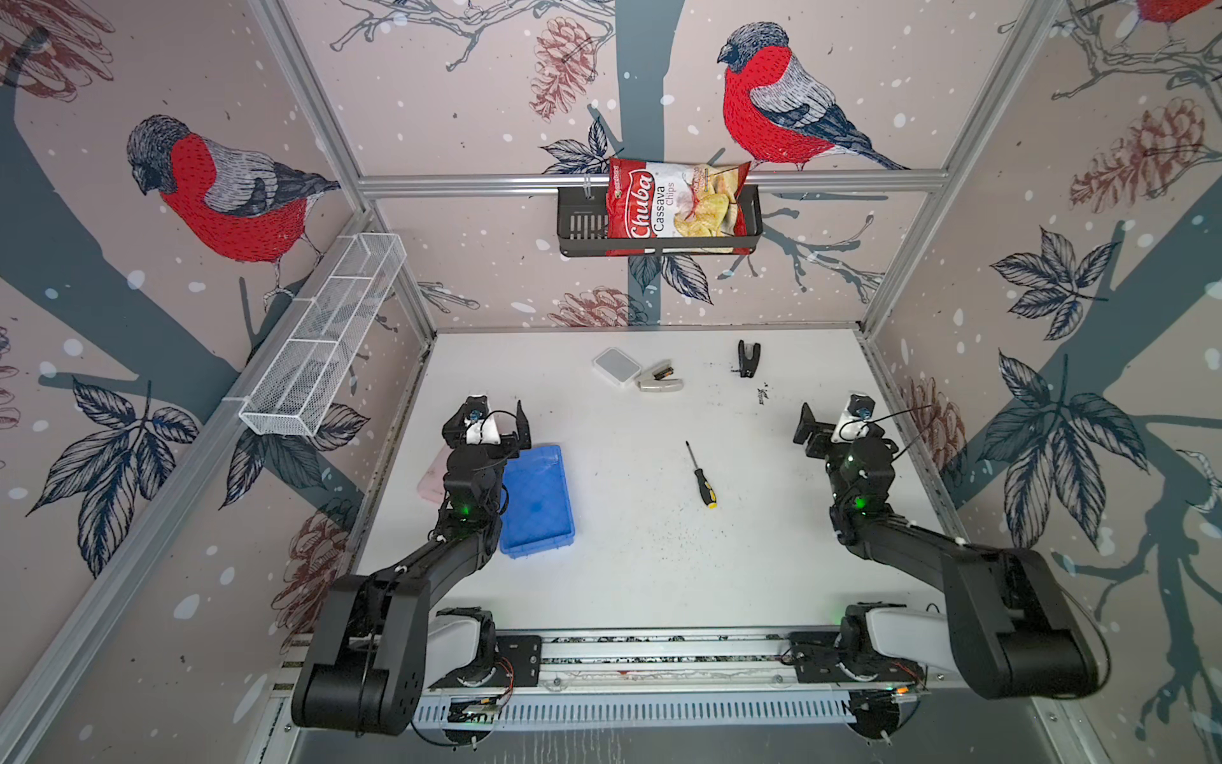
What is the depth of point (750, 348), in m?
1.176
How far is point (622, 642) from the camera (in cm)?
77.7
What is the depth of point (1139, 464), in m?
0.610
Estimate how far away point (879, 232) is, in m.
1.060
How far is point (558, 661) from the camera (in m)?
0.758
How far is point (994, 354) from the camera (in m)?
0.835
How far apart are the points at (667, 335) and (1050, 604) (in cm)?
93.3
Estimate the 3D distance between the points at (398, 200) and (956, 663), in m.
1.169
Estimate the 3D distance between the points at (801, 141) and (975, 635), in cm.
84.7
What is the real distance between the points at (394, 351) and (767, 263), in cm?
93.7
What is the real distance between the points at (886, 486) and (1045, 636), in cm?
25.3
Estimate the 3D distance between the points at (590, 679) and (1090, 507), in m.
0.794
